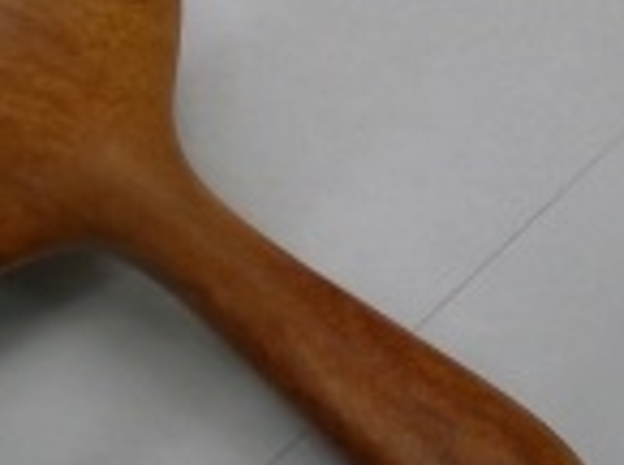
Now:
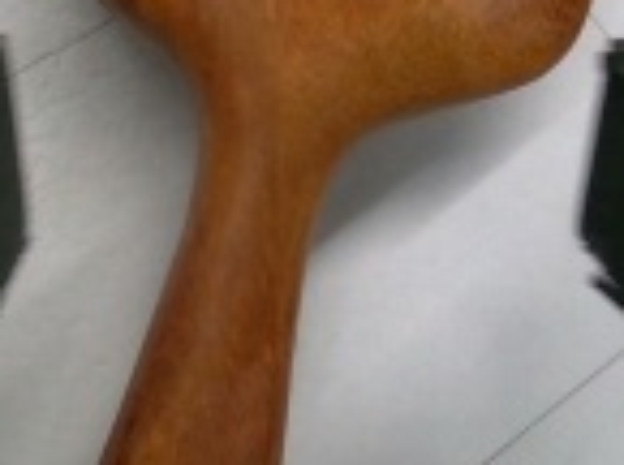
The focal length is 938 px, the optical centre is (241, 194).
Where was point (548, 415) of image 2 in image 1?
out of view
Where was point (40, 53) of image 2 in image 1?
out of view
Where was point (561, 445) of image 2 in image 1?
out of view
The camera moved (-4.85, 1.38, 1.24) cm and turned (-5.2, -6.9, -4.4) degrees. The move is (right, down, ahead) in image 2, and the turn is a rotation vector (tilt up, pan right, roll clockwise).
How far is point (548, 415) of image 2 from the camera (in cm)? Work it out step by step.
Same point in image 1: out of view, so can't triangulate
Estimated depth ≈ 15.0 cm
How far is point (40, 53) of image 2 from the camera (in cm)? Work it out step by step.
Same point in image 1: out of view, so can't triangulate
Estimated depth ≈ 15.4 cm
